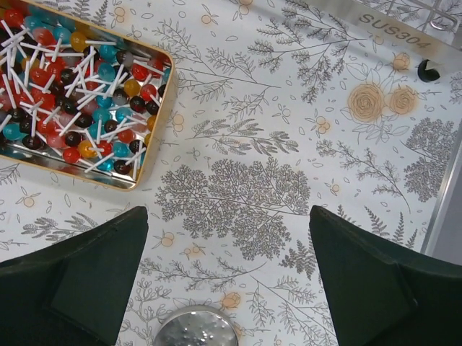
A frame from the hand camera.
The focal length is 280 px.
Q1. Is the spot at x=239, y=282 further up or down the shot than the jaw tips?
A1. down

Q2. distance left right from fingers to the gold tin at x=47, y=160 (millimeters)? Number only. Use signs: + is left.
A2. +167

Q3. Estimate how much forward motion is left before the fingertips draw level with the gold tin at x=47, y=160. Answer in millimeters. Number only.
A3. 94

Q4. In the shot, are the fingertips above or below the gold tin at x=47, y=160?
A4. below

